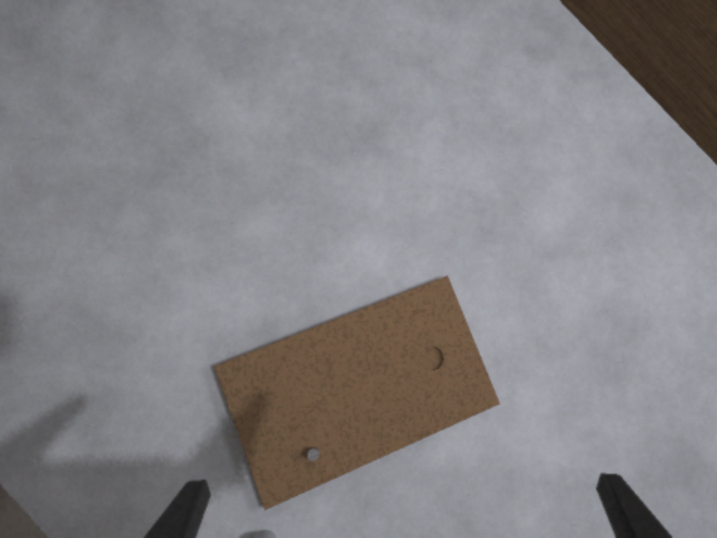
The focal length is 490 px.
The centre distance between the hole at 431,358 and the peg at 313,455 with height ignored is 101 millimeters.
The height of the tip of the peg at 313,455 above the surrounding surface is 9 millimeters.
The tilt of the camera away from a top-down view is 10°.
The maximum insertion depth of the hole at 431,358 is 3 millimeters.
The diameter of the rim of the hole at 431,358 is 17 millimeters.
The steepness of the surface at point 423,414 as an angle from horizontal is 0°.
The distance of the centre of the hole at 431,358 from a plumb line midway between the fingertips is 61 millimeters.
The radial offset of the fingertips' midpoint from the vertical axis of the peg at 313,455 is 43 millimeters.
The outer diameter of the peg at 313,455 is 7 millimeters.
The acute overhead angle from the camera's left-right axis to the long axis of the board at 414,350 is 21°.
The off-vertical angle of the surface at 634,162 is 90°.
